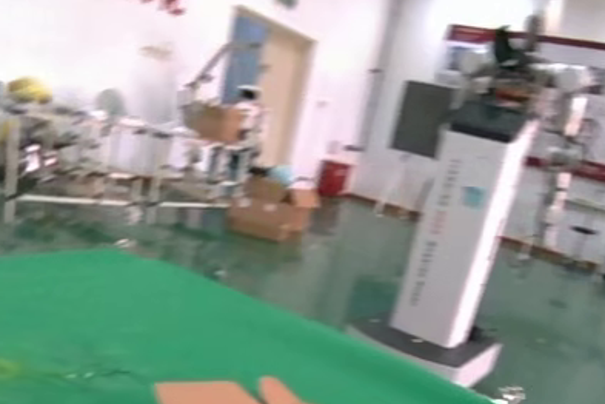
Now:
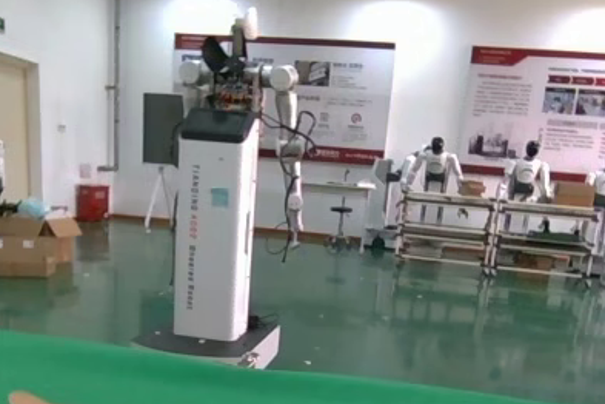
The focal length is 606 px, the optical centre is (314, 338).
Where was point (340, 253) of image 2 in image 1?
[571, 277]
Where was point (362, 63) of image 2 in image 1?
out of view
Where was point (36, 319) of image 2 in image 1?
[261, 280]
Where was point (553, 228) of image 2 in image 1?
out of view
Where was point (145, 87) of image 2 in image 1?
[408, 74]
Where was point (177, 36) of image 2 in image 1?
[452, 27]
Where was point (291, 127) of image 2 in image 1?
[568, 134]
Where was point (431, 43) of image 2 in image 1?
out of view
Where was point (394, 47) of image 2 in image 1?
out of view
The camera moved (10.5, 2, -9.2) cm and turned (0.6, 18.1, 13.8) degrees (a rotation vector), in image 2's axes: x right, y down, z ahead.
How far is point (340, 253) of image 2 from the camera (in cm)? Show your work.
Same point in image 1: (571, 277)
Lens distortion: small
With the camera's turn undone = (571, 277) rotated by (-0.6, -18.1, -13.8) degrees = (348, 254)
Disparity in x = 348 - 340 = 8 px, too small to triangulate
Depth ~ 638.9 cm
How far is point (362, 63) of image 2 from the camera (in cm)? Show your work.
Same point in image 1: out of view, so can't triangulate
Depth ~ 632.3 cm
